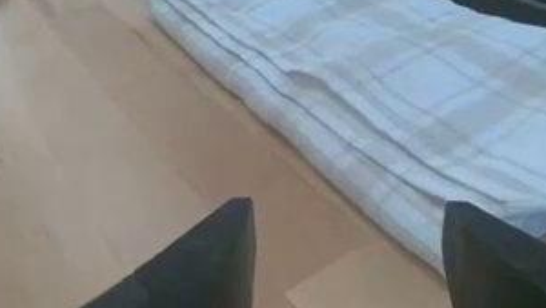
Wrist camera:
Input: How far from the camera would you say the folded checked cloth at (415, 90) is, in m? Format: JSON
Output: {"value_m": 0.305}
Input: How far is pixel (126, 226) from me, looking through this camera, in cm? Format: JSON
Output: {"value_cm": 28.6}
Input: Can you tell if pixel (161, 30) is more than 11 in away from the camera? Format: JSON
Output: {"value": true}
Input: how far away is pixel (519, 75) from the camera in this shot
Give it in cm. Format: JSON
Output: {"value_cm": 30.3}
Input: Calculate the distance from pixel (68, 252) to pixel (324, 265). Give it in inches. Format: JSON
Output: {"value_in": 4.7}
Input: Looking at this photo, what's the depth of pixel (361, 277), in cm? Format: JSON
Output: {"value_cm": 24.2}
